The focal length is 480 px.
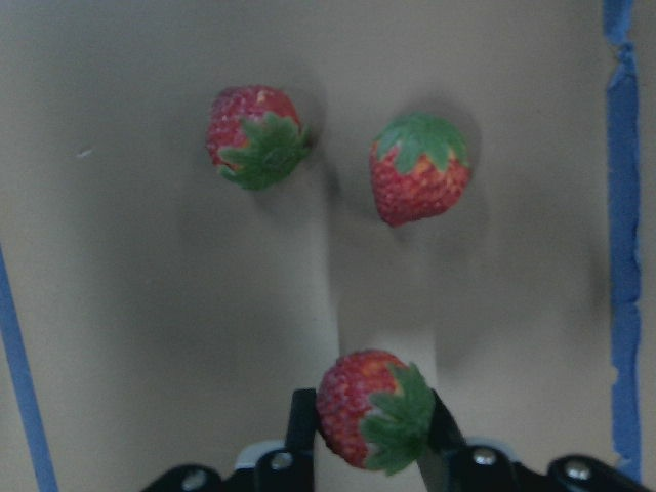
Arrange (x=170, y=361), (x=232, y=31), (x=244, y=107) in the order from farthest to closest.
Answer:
(x=170, y=361) → (x=232, y=31) → (x=244, y=107)

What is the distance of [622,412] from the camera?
0.171m

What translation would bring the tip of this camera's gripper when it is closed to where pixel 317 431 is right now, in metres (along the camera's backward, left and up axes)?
(0.020, 0.016, 0.004)

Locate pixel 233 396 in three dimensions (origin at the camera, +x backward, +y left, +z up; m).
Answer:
(-0.190, 0.038, -0.059)

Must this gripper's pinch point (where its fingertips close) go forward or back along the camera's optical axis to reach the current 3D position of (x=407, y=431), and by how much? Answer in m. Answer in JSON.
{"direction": "back", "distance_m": 0.031}

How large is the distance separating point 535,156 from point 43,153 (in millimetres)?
180

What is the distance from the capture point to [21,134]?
7.16 inches

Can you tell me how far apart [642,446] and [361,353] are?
0.115 metres

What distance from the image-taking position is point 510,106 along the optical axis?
0.516ft

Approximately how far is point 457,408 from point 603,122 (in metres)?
0.112

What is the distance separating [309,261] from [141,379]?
0.284ft

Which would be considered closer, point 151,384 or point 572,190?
point 572,190

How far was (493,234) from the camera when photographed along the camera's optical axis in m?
0.166

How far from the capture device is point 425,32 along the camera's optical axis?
0.156 metres

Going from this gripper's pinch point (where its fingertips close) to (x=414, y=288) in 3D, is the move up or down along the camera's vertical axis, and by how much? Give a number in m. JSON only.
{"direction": "up", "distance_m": 0.043}

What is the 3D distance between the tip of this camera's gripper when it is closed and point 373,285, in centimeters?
4.6

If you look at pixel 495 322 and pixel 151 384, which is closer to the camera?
pixel 495 322

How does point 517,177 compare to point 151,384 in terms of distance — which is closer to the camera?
point 517,177

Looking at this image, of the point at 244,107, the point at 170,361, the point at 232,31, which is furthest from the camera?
the point at 170,361

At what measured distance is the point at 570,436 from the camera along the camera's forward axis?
0.576 ft

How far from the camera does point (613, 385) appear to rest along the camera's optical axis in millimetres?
170

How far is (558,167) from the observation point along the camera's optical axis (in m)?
0.159

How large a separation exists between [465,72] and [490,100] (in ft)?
0.041

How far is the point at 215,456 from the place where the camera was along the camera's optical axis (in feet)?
0.646

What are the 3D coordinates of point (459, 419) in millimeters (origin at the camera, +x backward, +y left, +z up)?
(-180, -49, -65)

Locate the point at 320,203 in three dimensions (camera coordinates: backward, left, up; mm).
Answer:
(-171, 3, 16)

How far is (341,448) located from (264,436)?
0.225 ft
